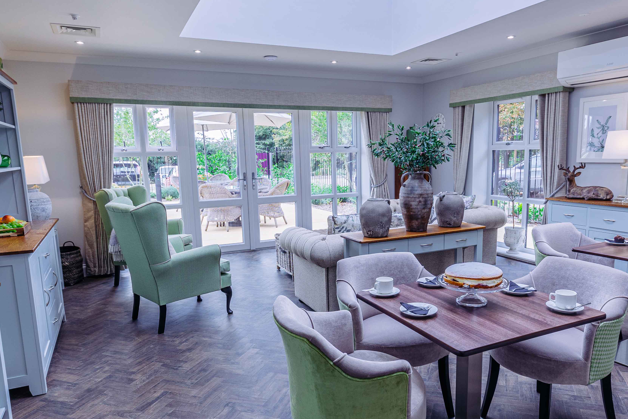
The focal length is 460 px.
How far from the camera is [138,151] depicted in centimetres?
657

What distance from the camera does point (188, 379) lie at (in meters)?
3.10

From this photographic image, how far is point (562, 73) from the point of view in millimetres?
5090

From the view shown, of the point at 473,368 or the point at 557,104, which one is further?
the point at 557,104

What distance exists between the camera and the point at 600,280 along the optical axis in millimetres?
2374

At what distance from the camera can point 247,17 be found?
5.19 metres

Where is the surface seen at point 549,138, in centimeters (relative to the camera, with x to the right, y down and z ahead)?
(292, -87, 553)

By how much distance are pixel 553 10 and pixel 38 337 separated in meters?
4.64

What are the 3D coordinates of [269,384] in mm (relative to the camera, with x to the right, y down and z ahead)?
(-276, 1132, 2974)

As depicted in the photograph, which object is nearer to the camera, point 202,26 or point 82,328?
point 82,328

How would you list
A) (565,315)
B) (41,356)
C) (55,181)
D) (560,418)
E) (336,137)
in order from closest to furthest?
(565,315) → (560,418) → (41,356) → (55,181) → (336,137)

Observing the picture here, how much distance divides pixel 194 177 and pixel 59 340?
335cm

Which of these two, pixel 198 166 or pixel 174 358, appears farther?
pixel 198 166

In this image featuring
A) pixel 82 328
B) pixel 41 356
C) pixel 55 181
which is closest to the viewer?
pixel 41 356

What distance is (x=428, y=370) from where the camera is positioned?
10.2ft

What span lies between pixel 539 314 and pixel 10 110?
429 centimetres

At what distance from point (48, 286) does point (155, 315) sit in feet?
3.56

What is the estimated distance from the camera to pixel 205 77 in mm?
6694

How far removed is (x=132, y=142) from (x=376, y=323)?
5.10 metres

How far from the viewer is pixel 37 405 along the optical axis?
2866 millimetres

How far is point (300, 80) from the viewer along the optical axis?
7144 mm

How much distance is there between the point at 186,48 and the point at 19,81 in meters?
2.01

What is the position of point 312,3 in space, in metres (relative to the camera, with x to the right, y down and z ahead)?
(0.00, -2.29, 5.37)
